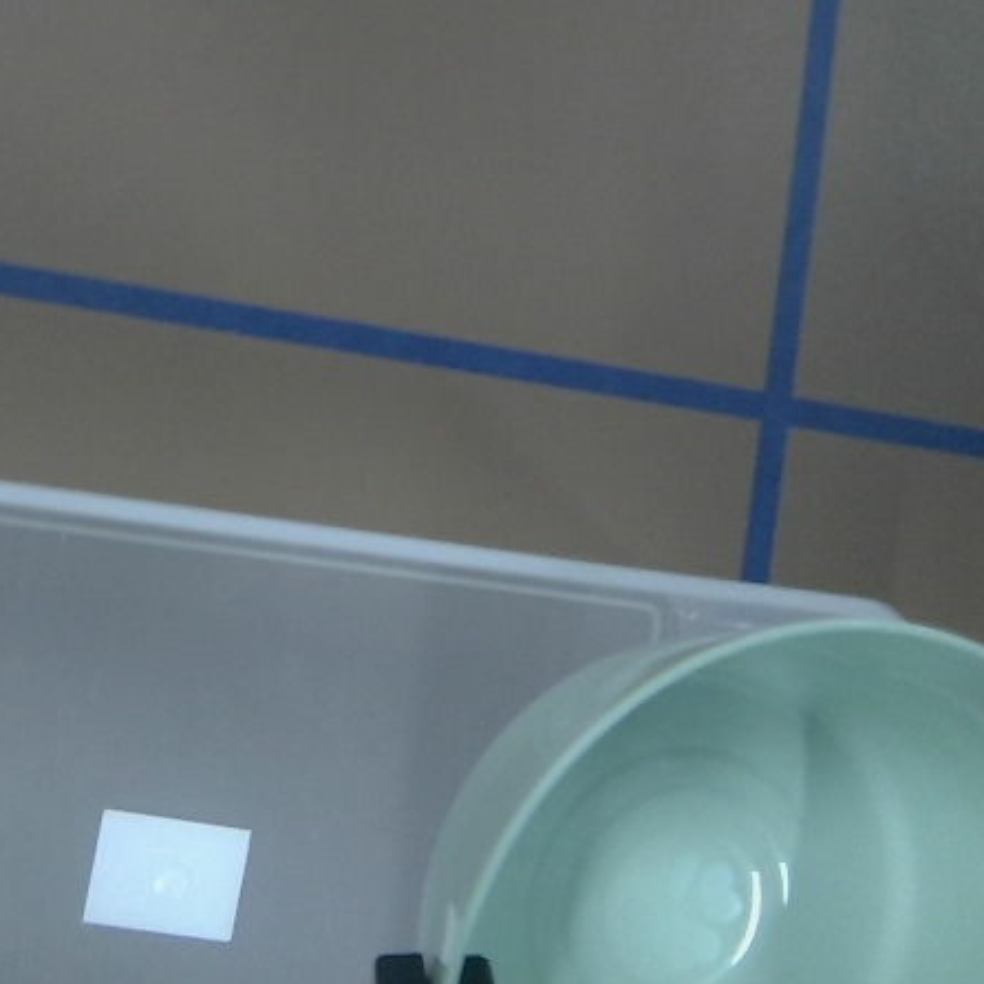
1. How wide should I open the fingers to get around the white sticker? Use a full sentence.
The width of the white sticker is 4.6cm.
